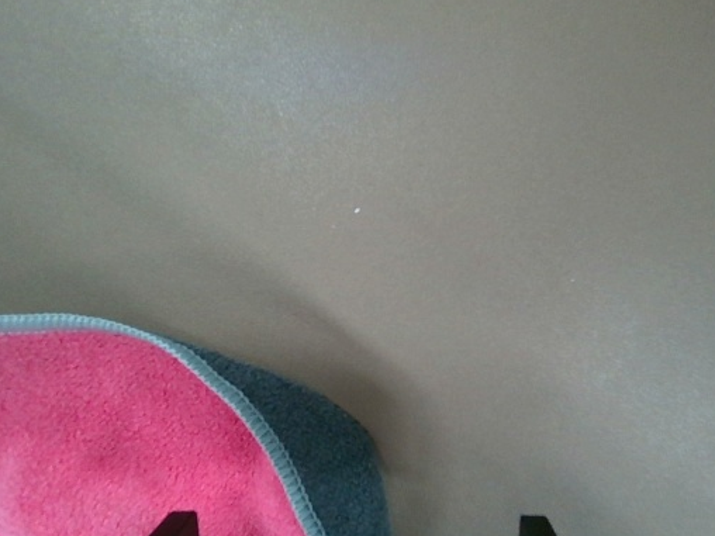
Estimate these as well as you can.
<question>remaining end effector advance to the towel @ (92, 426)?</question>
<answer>1.6 cm</answer>
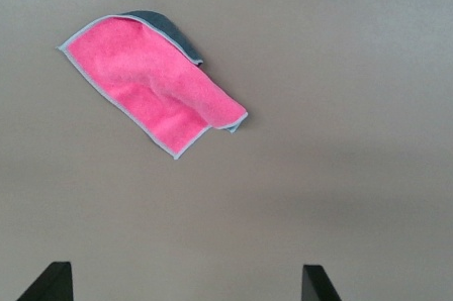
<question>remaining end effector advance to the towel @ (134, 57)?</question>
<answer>41.1 cm</answer>
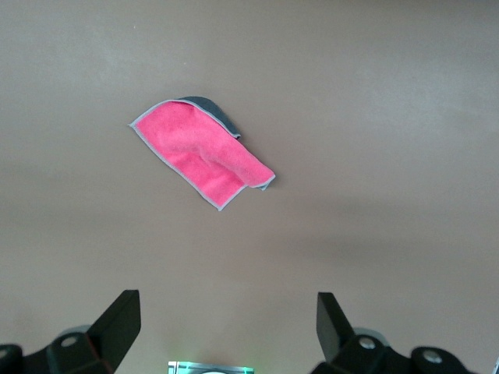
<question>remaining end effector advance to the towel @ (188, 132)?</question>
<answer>41.1 cm</answer>
